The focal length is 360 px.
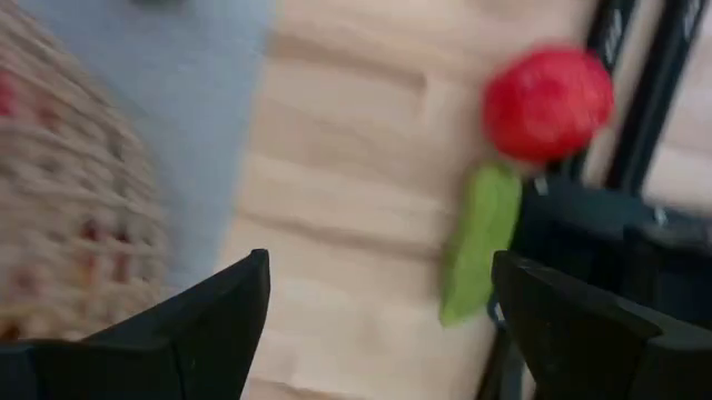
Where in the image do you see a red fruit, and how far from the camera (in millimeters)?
[547,102], 224 millimeters

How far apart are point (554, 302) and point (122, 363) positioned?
8.1 centimetres

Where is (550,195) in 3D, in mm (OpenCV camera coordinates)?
(150, -6, 275)

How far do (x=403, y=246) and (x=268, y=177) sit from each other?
0.122m

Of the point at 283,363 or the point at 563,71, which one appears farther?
the point at 283,363

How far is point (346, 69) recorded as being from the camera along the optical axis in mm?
275

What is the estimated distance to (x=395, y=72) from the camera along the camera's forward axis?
0.915ft

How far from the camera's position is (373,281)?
30.0 centimetres

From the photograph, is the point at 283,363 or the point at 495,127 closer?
the point at 495,127

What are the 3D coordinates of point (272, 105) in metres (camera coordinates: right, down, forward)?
(-0.063, -0.074, 0.274)

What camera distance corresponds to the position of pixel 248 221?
28.4 cm

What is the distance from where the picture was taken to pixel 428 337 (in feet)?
1.017

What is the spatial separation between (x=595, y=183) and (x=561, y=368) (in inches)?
10.82

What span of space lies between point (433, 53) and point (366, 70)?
0.054 m

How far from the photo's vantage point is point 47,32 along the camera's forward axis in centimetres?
25.3

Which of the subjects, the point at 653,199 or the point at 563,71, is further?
the point at 653,199

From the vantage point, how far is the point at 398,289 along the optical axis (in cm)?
30.2

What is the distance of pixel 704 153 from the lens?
30.8 centimetres

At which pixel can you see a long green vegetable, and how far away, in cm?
(476, 241), 26.2 cm
